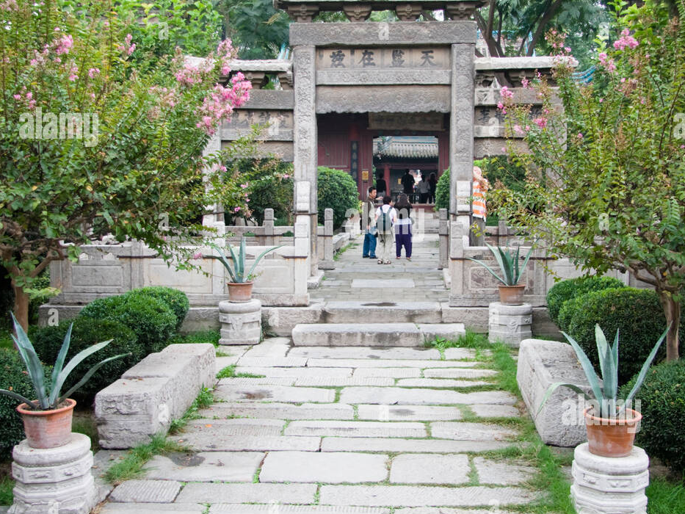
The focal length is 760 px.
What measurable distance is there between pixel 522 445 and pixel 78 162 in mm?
3805

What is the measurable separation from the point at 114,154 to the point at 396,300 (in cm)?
568

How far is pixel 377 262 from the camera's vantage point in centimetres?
1488

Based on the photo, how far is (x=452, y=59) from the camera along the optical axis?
1217 cm

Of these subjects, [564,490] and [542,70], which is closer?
[564,490]

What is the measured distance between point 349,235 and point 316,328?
10882mm

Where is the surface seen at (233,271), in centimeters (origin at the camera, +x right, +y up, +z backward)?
(-134, -18, -951)

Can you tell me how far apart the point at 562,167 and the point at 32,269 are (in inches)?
167

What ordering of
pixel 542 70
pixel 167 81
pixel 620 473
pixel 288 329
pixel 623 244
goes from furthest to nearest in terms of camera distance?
pixel 542 70, pixel 288 329, pixel 167 81, pixel 623 244, pixel 620 473

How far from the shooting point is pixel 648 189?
17.3ft

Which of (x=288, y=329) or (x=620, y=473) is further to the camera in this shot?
(x=288, y=329)

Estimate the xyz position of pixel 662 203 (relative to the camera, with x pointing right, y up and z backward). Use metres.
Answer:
(2.19, 0.37, -5.08)

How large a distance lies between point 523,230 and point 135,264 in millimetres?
5153

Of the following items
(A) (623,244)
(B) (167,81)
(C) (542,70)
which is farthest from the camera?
(C) (542,70)

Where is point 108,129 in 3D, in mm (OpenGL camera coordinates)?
(-1691, 922, -5607)

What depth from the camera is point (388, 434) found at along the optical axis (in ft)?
19.1

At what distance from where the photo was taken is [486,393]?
698 cm

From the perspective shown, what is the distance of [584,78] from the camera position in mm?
12266

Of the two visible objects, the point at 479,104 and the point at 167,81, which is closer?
the point at 167,81

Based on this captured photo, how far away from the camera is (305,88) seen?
12208 mm

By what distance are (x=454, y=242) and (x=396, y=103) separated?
3306 millimetres

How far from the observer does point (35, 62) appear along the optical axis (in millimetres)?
5492

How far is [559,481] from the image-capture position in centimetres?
472
